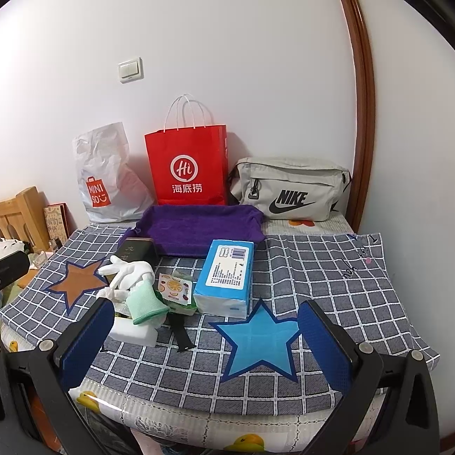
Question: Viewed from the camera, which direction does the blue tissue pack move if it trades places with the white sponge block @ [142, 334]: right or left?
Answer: left

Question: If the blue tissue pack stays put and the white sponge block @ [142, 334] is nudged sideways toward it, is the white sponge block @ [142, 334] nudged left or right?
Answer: right

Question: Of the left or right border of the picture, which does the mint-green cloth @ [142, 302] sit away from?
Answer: right

